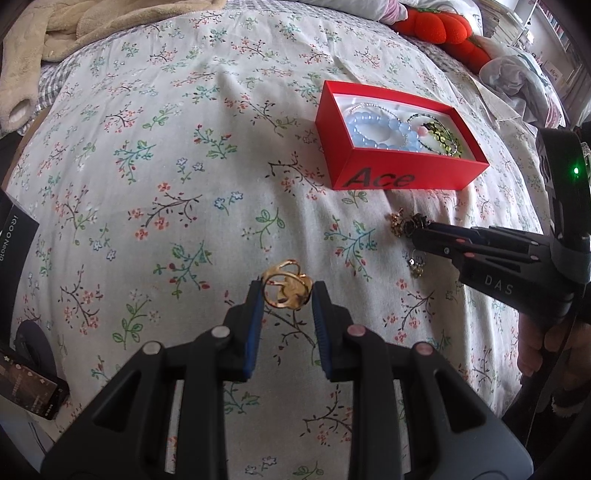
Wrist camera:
What's the camera depth reading for the floral bedspread at (147, 191)?
Options: 16 centimeters | 22 centimeters | 11 centimeters | 8 centimeters

16 centimeters

Tell me how far into the scene the point at (326, 281) sits, measured from the camera.
Options: 17 centimeters | 9 centimeters

17 centimeters

Estimate depth: the point at (394, 296).
Options: 10 centimeters | 17 centimeters | 30 centimeters

17 centimeters

What's the camera depth reading for the point at (322, 134)?
Options: 32 centimeters | 9 centimeters | 21 centimeters | 13 centimeters

21 centimeters

From the camera, how far is the point at (194, 298)?
Options: 8 centimeters | 14 centimeters | 40 centimeters | 24 centimeters

14 centimeters

I need to know: is the point at (350, 213) over 25 centimeters from the camera?
Options: No | Yes

No

depth of the point at (371, 96)
Options: 19 centimeters | 10 centimeters

19 centimeters

I want to know how far the point at (350, 213) is from the floral bedspread at (147, 191).
Options: 17 centimeters | 10 centimeters

17 centimeters

